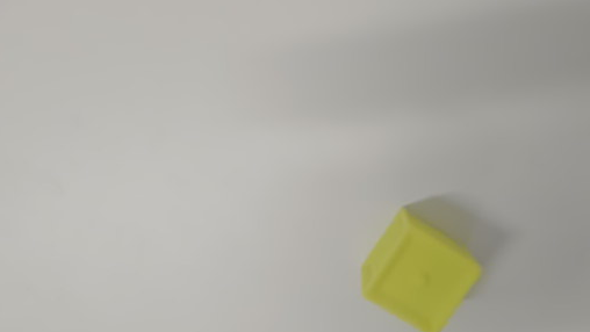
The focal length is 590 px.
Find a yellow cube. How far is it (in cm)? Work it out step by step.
Pixel: (418, 275)
Edges: (375, 246), (459, 302)
Apparent span = √((459 − 375)² + (302 − 246)²) = 101 px
Physical span ≈ 6.7 cm
Distance = focal length × physical span ÷ apparent span = 590 × 6.7 ÷ 101 = 39.1 cm
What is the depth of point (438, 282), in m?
0.359
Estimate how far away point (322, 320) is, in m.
0.421
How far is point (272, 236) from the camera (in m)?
0.409
